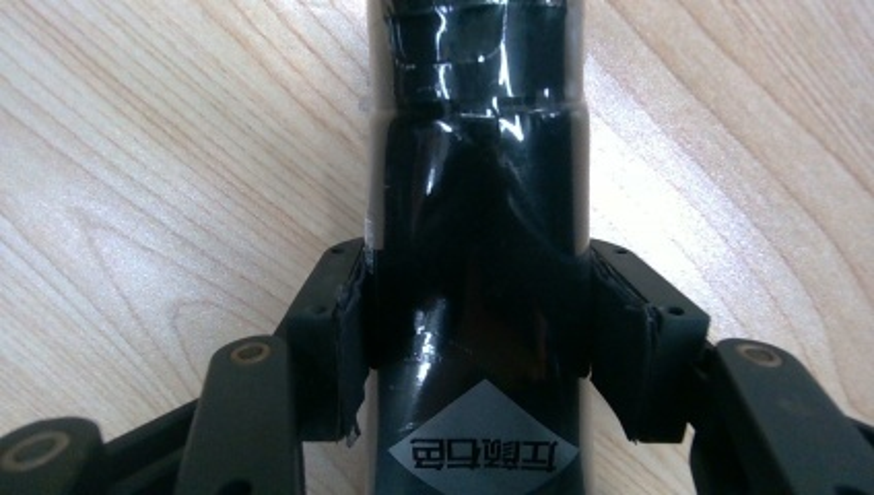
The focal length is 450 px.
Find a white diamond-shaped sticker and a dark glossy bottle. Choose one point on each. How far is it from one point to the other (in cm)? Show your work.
White diamond-shaped sticker: at (483, 450), depth: about 7.7 cm
Dark glossy bottle: at (477, 221), depth: about 6.7 cm
Difference in the image plane: about 3.9 cm
Depth difference = 7.7 - 6.7 = 1.0 cm
Straight-line distance = sqrt(difference in the image plane^2 + depth difference^2) = sqrt(3.9^2 + 1.0^2) = 4.0 cm
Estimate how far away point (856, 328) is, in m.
0.113
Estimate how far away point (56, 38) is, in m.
0.100
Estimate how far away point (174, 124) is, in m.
0.103
